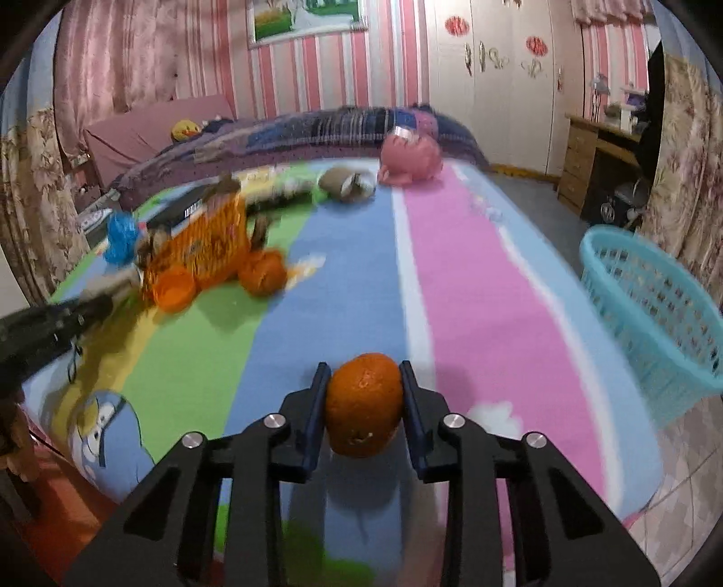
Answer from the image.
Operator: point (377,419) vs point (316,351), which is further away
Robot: Point (316,351), I'd say.
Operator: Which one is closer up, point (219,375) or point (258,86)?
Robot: Point (219,375) is closest.
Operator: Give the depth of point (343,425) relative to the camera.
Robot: The camera is 92 mm from point (343,425).
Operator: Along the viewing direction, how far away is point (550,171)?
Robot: 2061 mm from the camera.
